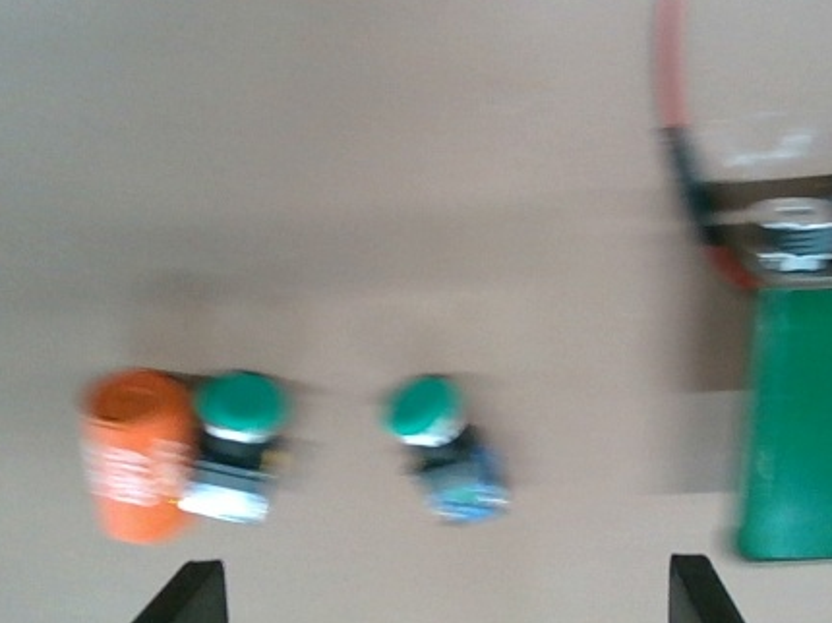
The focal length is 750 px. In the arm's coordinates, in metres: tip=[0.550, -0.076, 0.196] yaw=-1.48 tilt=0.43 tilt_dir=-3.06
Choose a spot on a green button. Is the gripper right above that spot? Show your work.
Green button: pixel (250, 403)
Where the gripper would land: (475, 205)
Offset right in the image ≈ -0.114 m
Offset up in the image ≈ -0.094 m
Image right, in the arm's axes = (cos(yaw), sin(yaw)) = (cos(-1.48), sin(-1.48)) = (0.091, -0.996)
Image up, in the arm's axes = (-sin(yaw), cos(yaw)) = (0.996, 0.091)
Move = offset right · image right + offset up · image up = -0.114 · (0.091, -0.996) + (-0.094) · (0.996, 0.091) = (-0.104, 0.105) m
Goal = tip + move = (0.550, -0.076) + (-0.104, 0.105) = (0.446, 0.029) m
Distance to move = √((-0.104)² + 0.105²) = 0.148 m
Lined up (within 0.02 m)? 0.148 ≥ 0.02, so no
